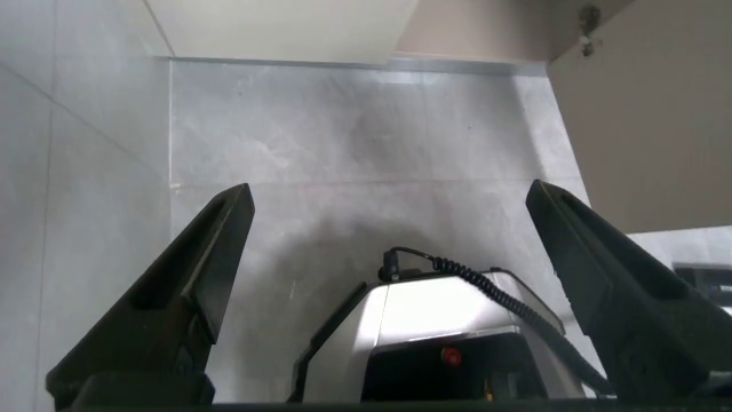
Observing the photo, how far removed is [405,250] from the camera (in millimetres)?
623

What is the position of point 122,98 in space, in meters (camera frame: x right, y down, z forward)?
(-0.351, -0.162, 0.535)

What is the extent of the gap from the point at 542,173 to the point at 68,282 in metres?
0.966

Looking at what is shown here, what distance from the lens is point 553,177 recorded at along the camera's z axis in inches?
37.26

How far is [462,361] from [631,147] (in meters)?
0.516

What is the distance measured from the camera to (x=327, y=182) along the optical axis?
2.705 ft

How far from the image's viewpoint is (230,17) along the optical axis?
584mm

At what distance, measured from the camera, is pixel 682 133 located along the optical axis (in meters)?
0.605

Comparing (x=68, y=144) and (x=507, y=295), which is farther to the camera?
(x=507, y=295)

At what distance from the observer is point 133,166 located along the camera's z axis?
22.22 inches

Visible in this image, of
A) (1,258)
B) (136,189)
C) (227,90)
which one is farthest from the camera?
(227,90)

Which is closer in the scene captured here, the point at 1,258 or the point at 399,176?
the point at 1,258

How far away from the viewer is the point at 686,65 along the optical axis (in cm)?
57.9

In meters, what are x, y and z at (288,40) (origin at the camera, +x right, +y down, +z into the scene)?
(-0.135, -0.303, 0.660)

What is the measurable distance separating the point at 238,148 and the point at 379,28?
37.5cm

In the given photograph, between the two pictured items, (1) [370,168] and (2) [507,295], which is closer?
(2) [507,295]

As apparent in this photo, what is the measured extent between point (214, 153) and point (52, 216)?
1.411ft

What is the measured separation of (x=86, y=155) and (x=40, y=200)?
10.3 centimetres

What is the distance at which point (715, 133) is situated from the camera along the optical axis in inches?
22.10

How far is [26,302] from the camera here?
1.081ft

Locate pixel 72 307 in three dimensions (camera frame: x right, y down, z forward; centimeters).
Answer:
(-31.4, 10.4, 39.6)

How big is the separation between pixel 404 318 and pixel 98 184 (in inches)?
17.73

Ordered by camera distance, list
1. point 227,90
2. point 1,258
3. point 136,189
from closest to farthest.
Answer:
point 1,258 → point 136,189 → point 227,90
